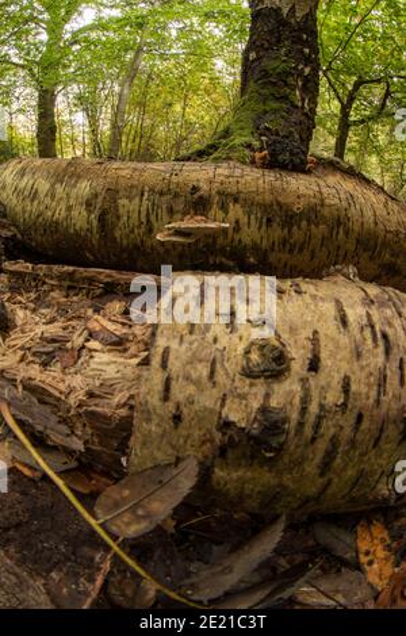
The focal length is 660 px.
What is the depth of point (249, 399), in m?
0.56
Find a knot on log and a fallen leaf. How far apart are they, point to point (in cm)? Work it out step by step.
Knot on log: at (265, 359), depth ≈ 57.1 cm
Fallen leaf: at (145, 498), depth ≈ 53.8 cm
Difference across the image ≈ 15.2 cm
Depth difference = 57.1 - 53.8 = 3.3 cm
Total distance = sqrt(difference across the image^2 + depth difference^2) = sqrt(15.2^2 + 3.3^2) = 15.6 cm
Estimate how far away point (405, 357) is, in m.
0.60
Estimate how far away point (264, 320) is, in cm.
59.6
